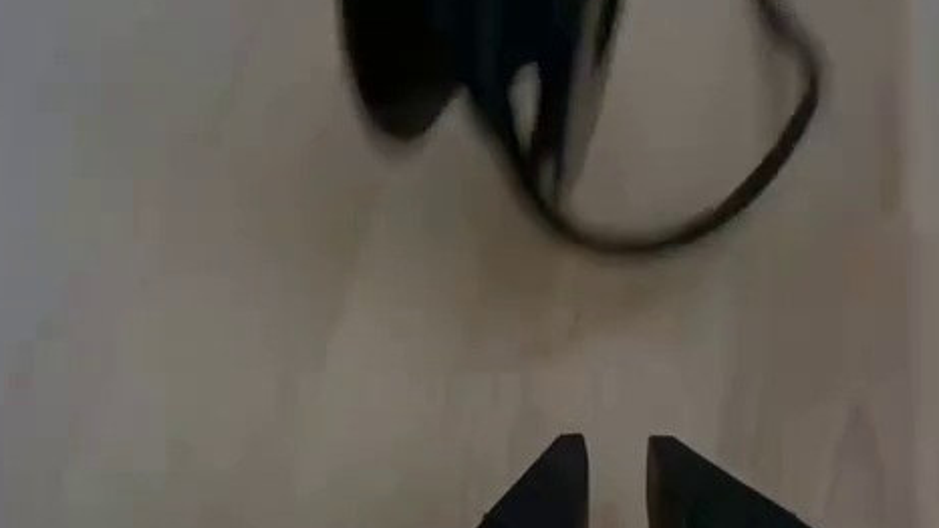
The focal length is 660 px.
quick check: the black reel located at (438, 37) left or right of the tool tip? Left
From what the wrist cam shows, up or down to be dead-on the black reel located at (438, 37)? Up
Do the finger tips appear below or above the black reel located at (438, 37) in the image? Below
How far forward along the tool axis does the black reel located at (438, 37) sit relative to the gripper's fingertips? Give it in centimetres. 2.0cm
